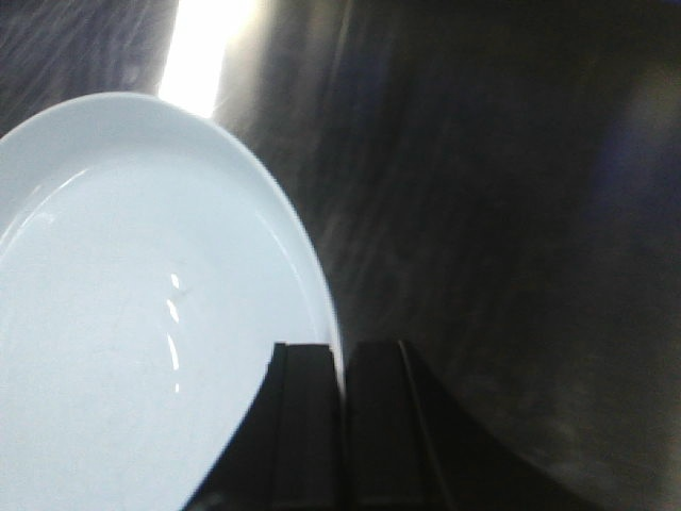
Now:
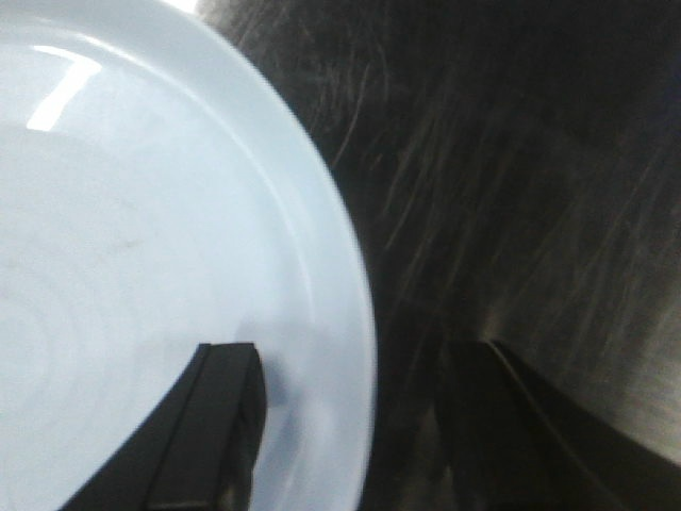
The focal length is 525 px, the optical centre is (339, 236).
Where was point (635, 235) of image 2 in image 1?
[437, 307]
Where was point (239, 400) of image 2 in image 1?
on the gripper
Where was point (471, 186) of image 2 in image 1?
[342, 286]
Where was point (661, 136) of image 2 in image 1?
[448, 250]
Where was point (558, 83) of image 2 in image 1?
[386, 226]
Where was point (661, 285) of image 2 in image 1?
[454, 334]
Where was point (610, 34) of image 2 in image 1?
[413, 198]
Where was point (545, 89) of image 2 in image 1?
[380, 230]
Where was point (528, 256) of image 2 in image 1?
[377, 323]
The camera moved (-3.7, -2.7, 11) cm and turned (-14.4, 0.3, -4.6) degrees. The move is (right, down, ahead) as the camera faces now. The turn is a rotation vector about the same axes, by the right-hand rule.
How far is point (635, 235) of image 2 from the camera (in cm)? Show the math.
In image 1: (437, 307)
Lens distortion: small
Corrected for the turn = (437, 307) rotated by (14.4, -0.3, 4.6) degrees = (433, 182)
Parallax in x = 433 - 635 = -202 px
Pixels from centre = 433 - 339 = 94 px
Depth = (focal length × move right - pixels from centre × move ahead) / parallax = (525 × (-3.7) - 94 × 11) / (-202) = (-1942.5 - 1034) / (-202) = -2976.5 / (-202) = 14.7 cm
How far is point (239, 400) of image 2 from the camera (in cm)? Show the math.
In image 1: it moves with the camera, so can't triangulate
Depth by eye ≈ 8.9 cm
